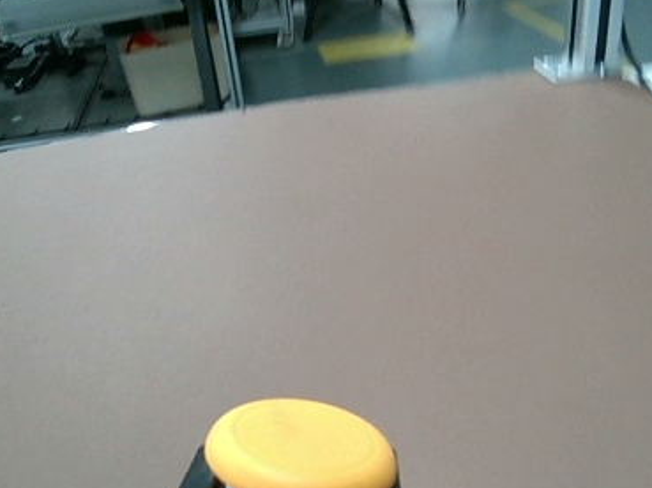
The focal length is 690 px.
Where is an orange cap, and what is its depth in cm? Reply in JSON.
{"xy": [303, 462], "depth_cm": 12.6}
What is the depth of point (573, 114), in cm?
56.1
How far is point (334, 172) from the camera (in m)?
0.51
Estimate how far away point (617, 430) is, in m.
0.29
